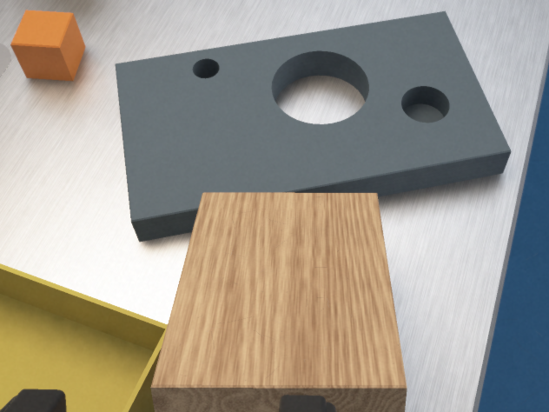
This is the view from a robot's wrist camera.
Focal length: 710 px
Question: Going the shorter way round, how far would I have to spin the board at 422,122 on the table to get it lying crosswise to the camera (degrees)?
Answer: 11

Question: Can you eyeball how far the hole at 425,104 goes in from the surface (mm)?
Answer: 12

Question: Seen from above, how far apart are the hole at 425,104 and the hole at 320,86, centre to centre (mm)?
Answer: 46

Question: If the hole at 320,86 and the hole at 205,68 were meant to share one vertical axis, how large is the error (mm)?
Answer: 52

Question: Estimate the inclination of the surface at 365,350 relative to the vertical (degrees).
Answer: 64

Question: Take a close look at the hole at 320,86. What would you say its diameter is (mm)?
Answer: 43

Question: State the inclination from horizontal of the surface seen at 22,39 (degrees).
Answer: 1

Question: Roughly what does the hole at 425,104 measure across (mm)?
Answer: 21

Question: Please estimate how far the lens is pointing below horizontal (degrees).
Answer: 57

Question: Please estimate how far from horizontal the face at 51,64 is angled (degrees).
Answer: 90

